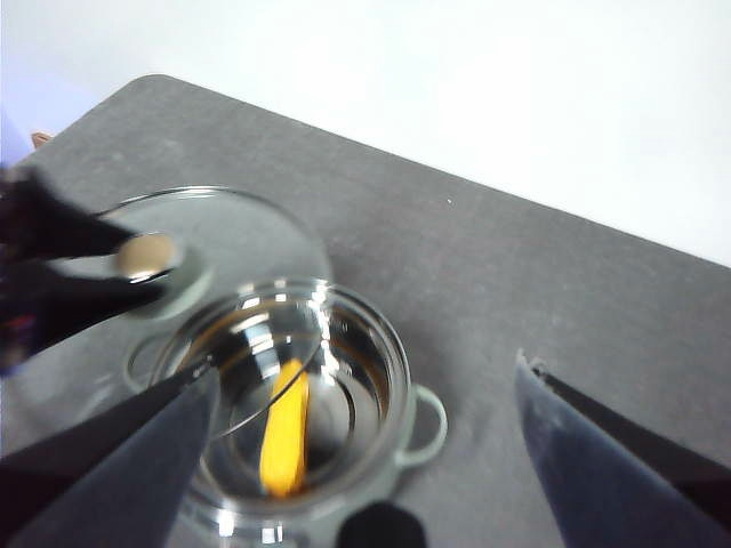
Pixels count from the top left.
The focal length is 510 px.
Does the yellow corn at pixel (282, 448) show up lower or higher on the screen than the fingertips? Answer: Lower
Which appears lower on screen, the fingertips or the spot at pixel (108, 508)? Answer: The spot at pixel (108, 508)
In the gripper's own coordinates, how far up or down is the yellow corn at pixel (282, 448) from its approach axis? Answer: 24.7 cm down
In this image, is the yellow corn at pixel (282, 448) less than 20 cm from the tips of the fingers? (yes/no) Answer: No
